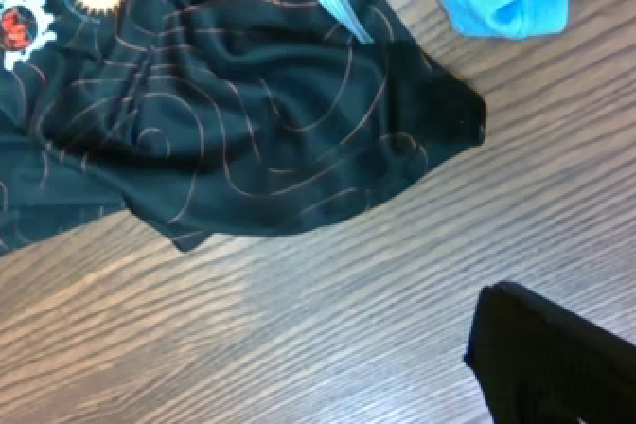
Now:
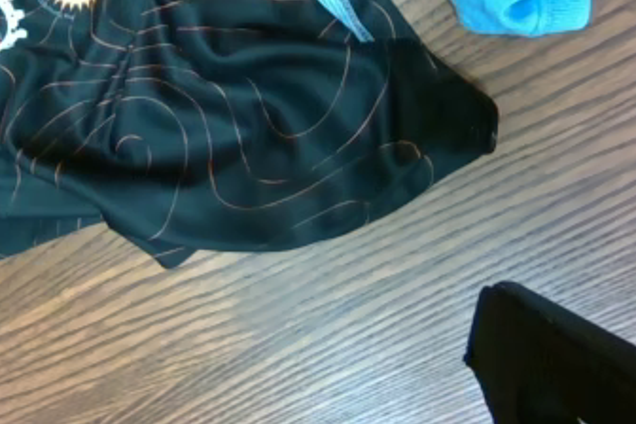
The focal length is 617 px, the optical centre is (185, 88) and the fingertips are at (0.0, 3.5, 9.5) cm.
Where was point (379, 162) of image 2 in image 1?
[379, 153]
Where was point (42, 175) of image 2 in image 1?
[71, 164]
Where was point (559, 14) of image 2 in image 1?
[540, 18]
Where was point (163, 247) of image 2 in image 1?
[181, 230]
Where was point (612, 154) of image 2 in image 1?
[590, 146]
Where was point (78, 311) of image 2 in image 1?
[99, 294]
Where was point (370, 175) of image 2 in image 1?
[370, 164]
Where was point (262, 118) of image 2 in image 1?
[271, 112]
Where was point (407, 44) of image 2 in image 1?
[404, 46]
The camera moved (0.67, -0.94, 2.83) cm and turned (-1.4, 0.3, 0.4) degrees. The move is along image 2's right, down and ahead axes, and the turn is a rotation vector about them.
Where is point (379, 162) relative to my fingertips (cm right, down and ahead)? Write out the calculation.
In image 1: (379, 153)
Lens distortion: small
Without the rotation = (379, 153) rotated by (1.4, -0.3, -0.4) degrees = (375, 136)
Shift in y = 136 − 162 = -26 px
Pixels from centre = 136 − 88 = 48 px
Depth = (focal length × move down − pixels from centre × move ahead) / shift = (617 × (-0.94) − 48 × 2.83) / (-26) = (-579.98 − 135.84) / (-26) = -715.82 / (-26) = 27.5 cm
Right of the camera = (x − centre x) × depth / focal length = (379 − 185) × 27.5 / 617 = 8.6 cm
Down from the camera = (y − centre y) × depth / focal length = (162 − 88) × 27.5 / 617 = 3.3 cm
From the fingertips = (right, down, depth) − fingertips = (8.6, 3.3, 27.5) − (0.0, 3.5, 9.5) = (8.6, -0.2, 18.0) cm
Between the fingers? no
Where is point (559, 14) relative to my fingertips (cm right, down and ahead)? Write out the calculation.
In image 1: (540, 18)
Lens distortion: small
Without the rotation = (540, 18) rotated by (1.4, -0.3, -0.4) degrees = (536, 0)
Shift in x = 536 − 559 = -23 px
Pixels from centre = 536 − 185 = 351 px
Depth = (focal length × move right − pixels from centre × move ahead) / shift = (617 × 0.67 − 351 × 2.83) / (-23) = (413.39 − 993.33) / (-23) = -579.94 / (-23) = 25.2 cm
Right of the camera = (x − centre x) × depth / focal length = (559 − 185) × 25.2 / 617 = 15.3 cm
Down from the camera = (y − centre y) × depth / focal length = (14 − 88) × 25.2 / 617 = -3.0 cm
From the fingertips = (right, down, depth) − fingertips = (15.3, -3.0, 25.2) − (0.0, 3.5, 9.5) = (15.3, -6.5, 15.7) cm
Between the fingers? no
